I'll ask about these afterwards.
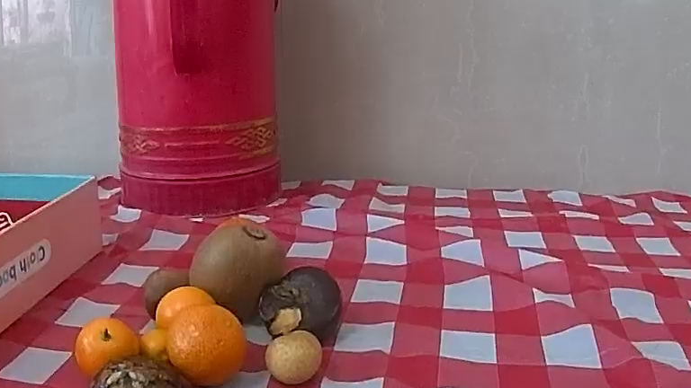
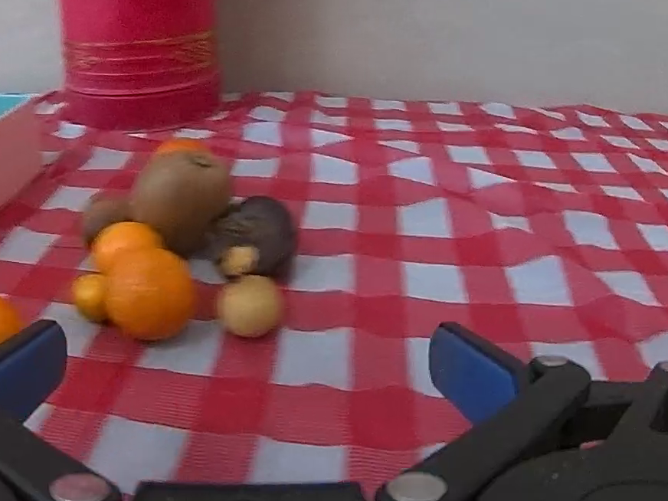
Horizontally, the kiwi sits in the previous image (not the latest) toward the left.
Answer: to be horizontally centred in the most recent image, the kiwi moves right.
